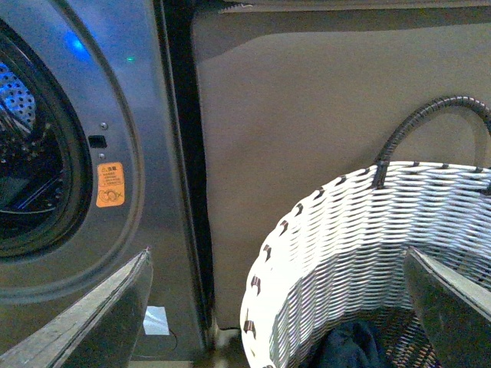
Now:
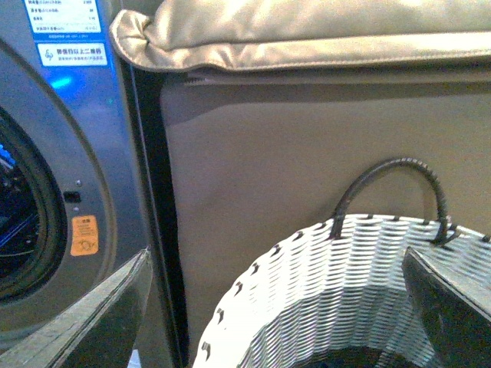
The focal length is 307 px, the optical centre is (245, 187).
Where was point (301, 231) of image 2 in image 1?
[343, 176]
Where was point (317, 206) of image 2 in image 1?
[357, 153]
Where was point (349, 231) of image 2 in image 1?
[392, 180]
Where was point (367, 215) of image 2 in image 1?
[412, 163]
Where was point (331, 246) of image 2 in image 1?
[371, 196]
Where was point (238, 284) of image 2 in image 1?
[281, 224]
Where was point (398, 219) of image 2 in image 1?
[447, 167]
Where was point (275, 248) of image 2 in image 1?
[318, 190]
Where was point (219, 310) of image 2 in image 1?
[263, 249]
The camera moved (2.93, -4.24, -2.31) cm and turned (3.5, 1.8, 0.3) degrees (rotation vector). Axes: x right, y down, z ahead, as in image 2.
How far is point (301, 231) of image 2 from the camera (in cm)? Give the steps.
In image 1: (343, 176)
Lens distortion: small
Corrected for the turn = (343, 176) rotated by (-3.5, -1.8, -0.3) degrees = (332, 194)
Parallax in y = 194 - 231 = -37 px
Pixels from centre = 194 - 187 = 7 px
Depth = (focal length · move down - pixels from centre · move ahead) / parallax = (307 · (-4.24) - 7 · (-2.31)) / (-37) = (-1301.68 - (-16.17)) / (-37) = -1285.51 / (-37) = 34.7 cm
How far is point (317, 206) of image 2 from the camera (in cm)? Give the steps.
In image 1: (357, 153)
Lens distortion: small
Corrected for the turn = (357, 153) rotated by (-3.5, -1.8, -0.3) degrees = (346, 172)
Parallax in y = 172 - 206 = -34 px
Pixels from centre = 172 - 187 = -15 px
Depth = (focal length · move down - pixels from centre · move ahead) / parallax = (307 · (-4.24) - (-15) · (-2.31)) / (-34) = (-1301.68 - 34.65) / (-34) = -1336.33 / (-34) = 39.3 cm
